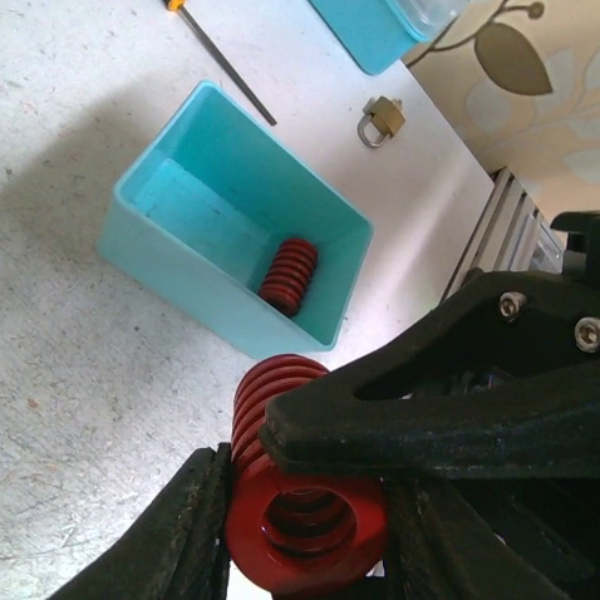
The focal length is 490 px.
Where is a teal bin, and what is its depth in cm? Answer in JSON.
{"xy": [206, 205], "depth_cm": 34.3}
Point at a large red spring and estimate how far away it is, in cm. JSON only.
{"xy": [284, 286], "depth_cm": 32.2}
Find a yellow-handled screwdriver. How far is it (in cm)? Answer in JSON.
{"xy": [231, 72], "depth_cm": 39.7}
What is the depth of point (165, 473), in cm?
27.4
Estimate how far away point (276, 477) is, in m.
0.083
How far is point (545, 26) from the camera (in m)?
0.531
